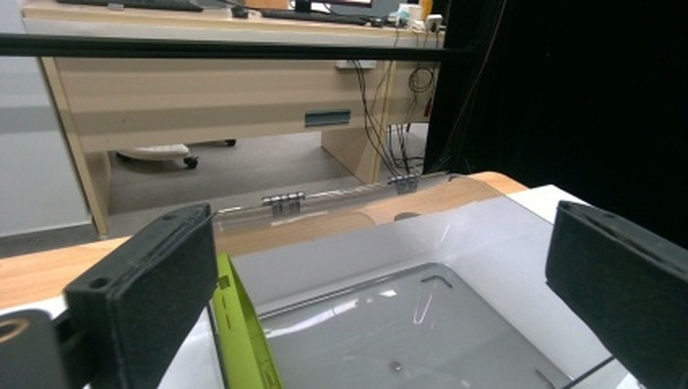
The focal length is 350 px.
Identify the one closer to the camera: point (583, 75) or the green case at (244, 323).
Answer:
Should be the green case at (244, 323).
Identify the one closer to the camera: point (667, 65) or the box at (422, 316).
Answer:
Should be the box at (422, 316).
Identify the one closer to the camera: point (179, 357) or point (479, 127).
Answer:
Should be point (179, 357).
